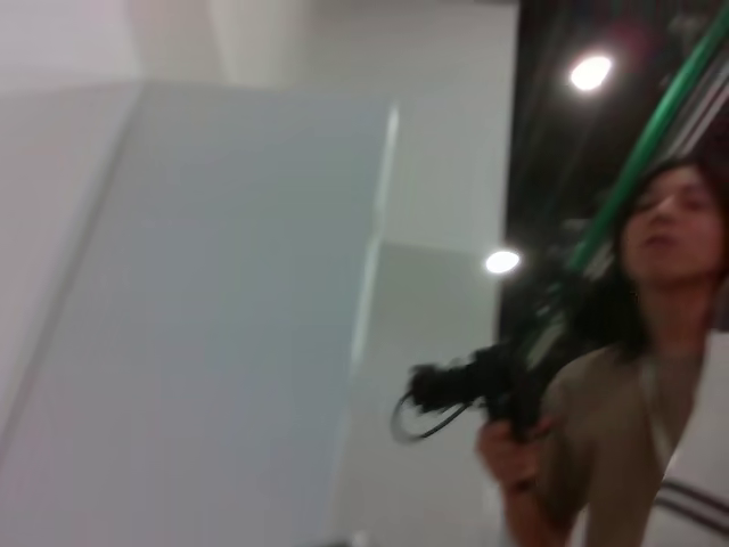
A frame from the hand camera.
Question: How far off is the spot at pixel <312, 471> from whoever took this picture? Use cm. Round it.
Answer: Around 83 cm.

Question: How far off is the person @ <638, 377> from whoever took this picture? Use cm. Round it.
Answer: Around 100 cm.

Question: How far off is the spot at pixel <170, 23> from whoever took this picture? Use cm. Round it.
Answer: Around 127 cm.

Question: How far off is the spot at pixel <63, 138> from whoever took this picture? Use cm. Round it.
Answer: Around 92 cm.

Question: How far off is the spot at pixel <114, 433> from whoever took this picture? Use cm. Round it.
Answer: Around 85 cm.

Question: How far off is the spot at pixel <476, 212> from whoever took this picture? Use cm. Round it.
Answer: Around 233 cm.

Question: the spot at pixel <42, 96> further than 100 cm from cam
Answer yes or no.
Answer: No.

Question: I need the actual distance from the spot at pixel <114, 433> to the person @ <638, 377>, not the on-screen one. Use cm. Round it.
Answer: Around 72 cm.

